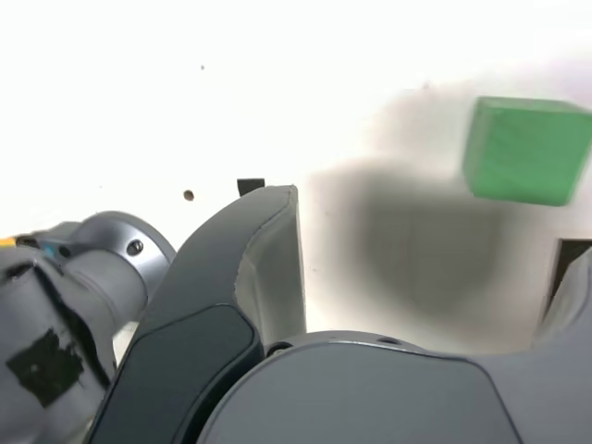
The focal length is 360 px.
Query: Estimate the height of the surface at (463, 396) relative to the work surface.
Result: around 170 millimetres
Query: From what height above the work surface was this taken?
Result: around 209 millimetres
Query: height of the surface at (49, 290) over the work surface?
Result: around 86 millimetres
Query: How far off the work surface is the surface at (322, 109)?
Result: around 0 millimetres
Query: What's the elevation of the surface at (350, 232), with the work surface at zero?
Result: around 0 millimetres
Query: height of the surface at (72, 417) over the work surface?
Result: around 108 millimetres
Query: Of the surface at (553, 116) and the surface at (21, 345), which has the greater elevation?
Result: the surface at (21, 345)
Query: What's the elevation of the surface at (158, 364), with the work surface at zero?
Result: around 172 millimetres
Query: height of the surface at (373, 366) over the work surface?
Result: around 167 millimetres
